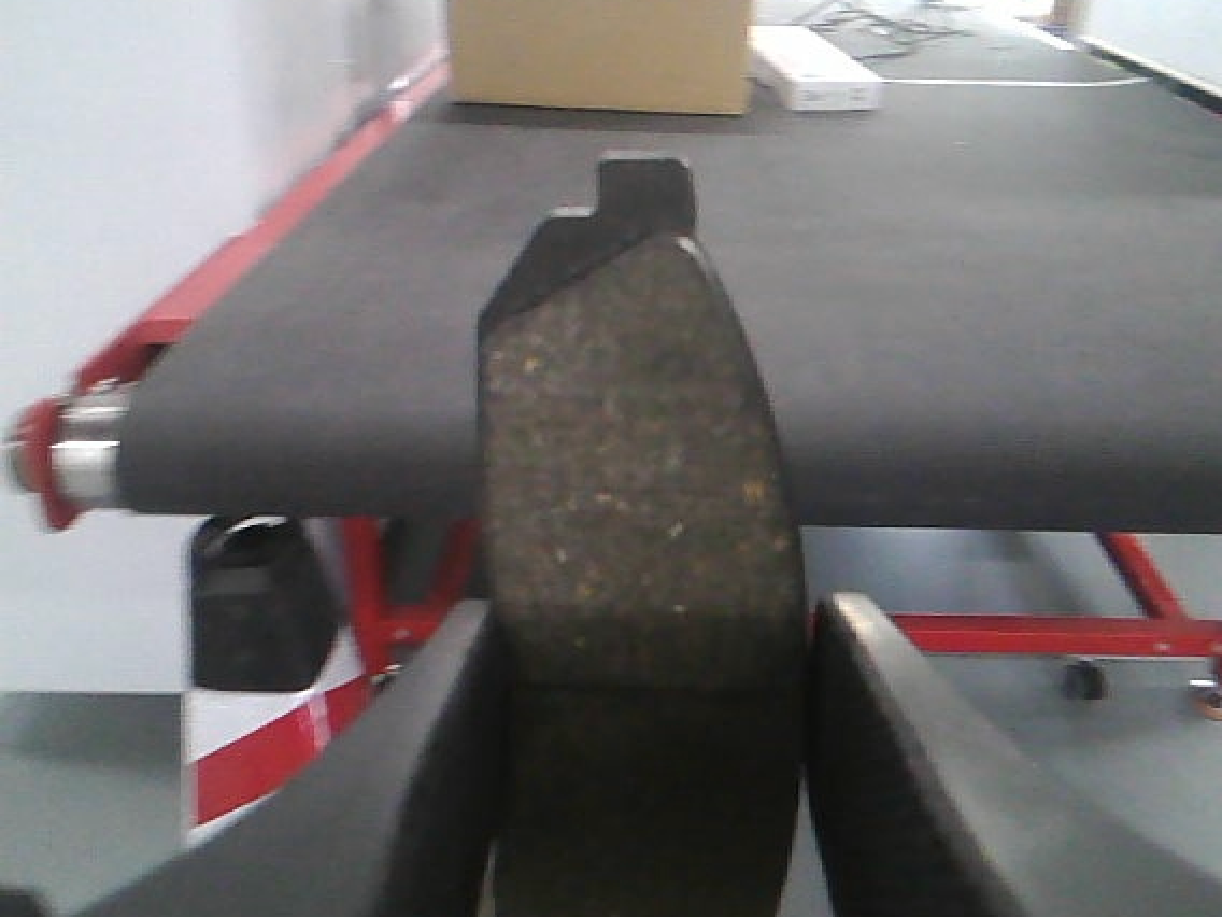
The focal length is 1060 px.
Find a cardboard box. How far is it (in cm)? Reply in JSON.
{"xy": [599, 22], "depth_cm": 153.7}
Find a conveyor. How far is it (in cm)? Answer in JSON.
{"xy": [969, 280], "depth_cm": 98.1}
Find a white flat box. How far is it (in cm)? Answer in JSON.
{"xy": [816, 67], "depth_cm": 170.5}
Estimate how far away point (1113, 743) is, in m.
1.314
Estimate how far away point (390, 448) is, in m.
0.732
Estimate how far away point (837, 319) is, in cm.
89.7
